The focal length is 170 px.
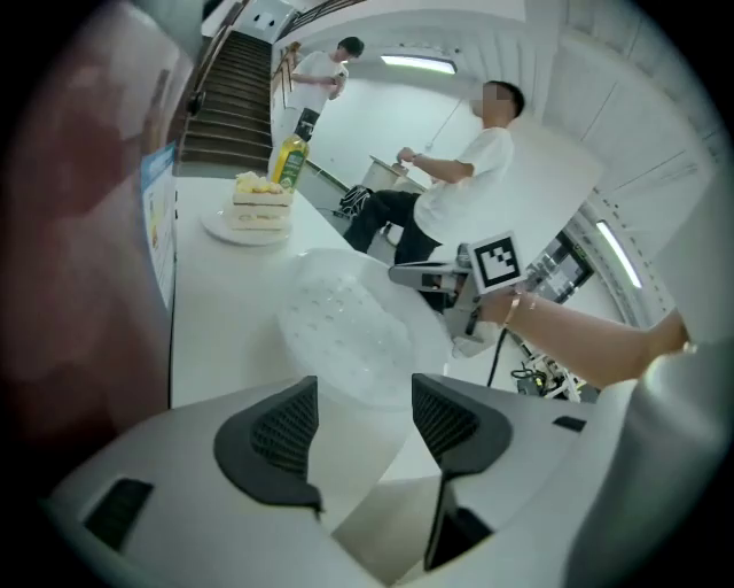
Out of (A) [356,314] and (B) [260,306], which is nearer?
(B) [260,306]

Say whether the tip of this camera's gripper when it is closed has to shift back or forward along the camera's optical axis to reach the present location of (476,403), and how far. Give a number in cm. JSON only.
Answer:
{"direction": "back", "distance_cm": 5.9}

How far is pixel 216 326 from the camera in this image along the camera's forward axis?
0.422 feet

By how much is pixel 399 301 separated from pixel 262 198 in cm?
25.7

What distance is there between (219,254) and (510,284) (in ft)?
1.249

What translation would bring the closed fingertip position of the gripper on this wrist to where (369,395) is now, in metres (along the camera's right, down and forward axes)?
(-0.005, 0.051, 0.050)

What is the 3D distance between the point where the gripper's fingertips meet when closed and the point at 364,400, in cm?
6.9

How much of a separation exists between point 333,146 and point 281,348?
12.624 ft

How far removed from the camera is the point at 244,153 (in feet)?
5.076

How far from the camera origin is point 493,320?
221mm

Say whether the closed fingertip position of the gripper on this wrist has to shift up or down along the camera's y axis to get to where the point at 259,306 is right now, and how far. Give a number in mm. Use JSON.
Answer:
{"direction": "up", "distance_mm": 39}

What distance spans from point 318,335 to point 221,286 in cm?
12.2

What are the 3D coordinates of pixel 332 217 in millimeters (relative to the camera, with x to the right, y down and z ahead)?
(-380, -817, 1772)

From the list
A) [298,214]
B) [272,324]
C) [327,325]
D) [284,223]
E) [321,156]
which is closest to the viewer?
[272,324]

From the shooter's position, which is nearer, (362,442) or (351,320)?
(362,442)

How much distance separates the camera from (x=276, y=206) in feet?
0.781

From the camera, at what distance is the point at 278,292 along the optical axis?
19.4 cm

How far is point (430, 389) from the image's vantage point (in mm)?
72

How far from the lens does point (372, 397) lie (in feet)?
0.521

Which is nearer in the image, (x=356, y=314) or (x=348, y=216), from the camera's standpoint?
(x=356, y=314)

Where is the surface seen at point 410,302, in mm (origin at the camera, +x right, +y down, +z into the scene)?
(65, 15, 257)

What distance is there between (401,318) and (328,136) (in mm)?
4021

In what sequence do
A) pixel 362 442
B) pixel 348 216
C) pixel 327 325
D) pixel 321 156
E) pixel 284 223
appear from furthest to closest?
pixel 321 156, pixel 348 216, pixel 284 223, pixel 327 325, pixel 362 442

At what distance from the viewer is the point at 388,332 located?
23.5cm

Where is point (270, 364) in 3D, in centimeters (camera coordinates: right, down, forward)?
(-8.6, 6.4, 13.6)

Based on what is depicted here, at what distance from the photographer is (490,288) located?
0.194 metres

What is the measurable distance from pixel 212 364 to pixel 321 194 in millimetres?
2501
